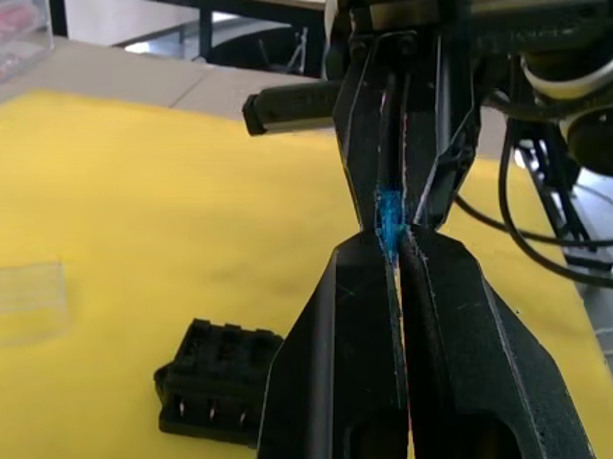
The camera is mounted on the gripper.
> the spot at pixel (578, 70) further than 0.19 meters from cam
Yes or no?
Yes.
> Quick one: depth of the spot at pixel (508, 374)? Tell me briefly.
0.062 meters, roughly.
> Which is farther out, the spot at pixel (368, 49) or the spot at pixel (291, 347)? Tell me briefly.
The spot at pixel (368, 49), it's more distant.
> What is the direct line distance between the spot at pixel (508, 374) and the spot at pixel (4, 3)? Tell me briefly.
Looks like 0.688 meters.
